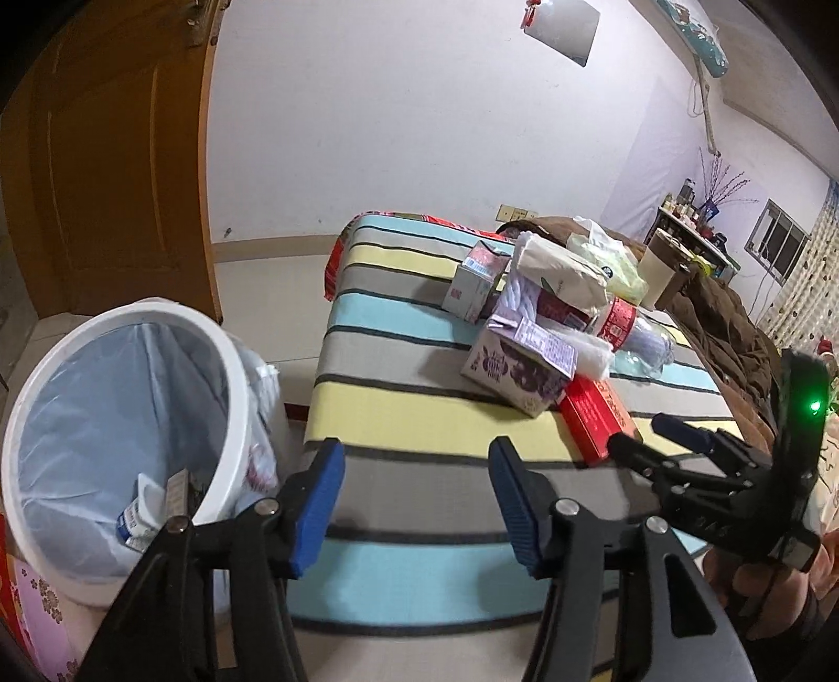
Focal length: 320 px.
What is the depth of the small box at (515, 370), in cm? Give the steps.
True size ≈ 5.6 cm
Edge pixels: (501, 395), (542, 328)
Apparent size = √((542 - 501)² + (395 - 328)²) = 79 px
Depth = focal length × true size / apparent size = 320 × 5.6 / 79 = 22.7 cm
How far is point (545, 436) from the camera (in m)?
0.219
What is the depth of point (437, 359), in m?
0.247
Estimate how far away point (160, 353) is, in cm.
22.2
